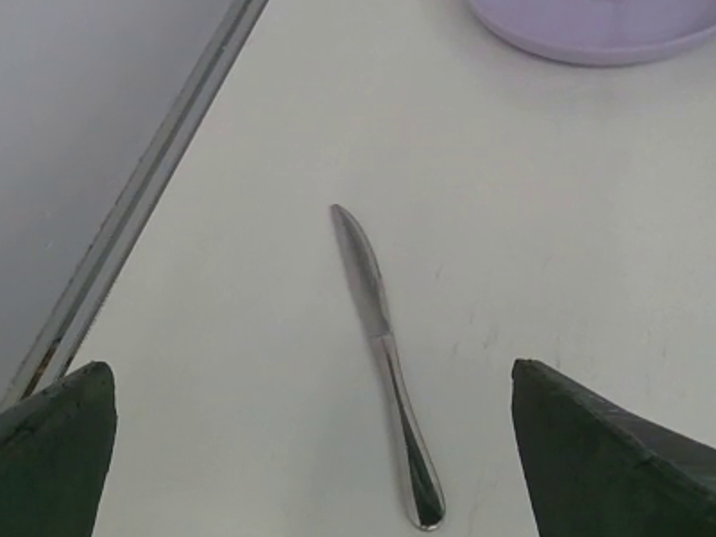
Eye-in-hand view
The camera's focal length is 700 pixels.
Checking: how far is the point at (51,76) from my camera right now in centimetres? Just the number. 41.7
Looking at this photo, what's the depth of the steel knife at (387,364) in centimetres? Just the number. 34.4
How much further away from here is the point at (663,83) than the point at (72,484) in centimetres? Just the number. 31.3
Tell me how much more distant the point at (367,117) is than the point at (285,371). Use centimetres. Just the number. 9.7
